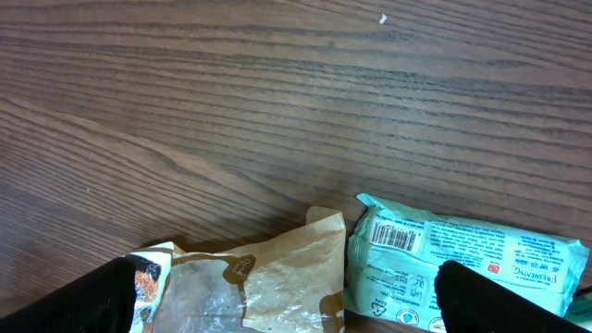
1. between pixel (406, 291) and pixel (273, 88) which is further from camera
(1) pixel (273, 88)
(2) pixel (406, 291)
1
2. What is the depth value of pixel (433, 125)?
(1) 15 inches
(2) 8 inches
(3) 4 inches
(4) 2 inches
2
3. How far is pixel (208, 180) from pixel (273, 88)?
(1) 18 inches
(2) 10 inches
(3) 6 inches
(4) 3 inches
4
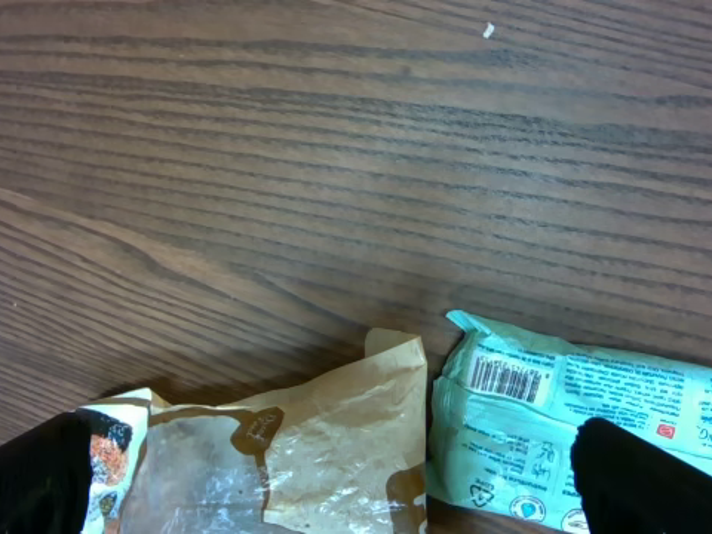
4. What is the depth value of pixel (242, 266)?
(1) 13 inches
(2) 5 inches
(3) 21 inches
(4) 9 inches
4
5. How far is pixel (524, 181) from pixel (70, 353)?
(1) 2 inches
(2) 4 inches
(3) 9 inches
3
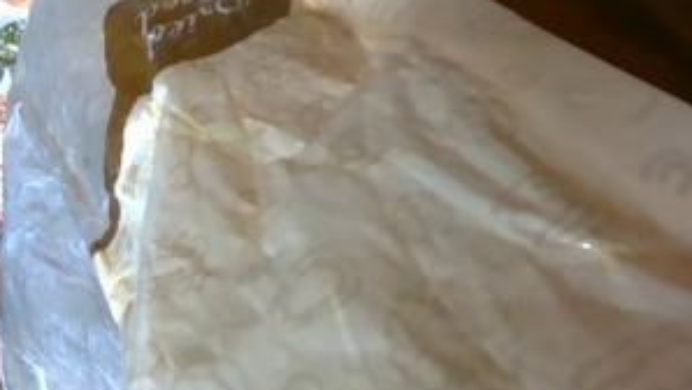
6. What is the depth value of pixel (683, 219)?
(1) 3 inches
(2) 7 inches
1
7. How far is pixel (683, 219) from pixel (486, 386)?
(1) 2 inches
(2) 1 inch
2
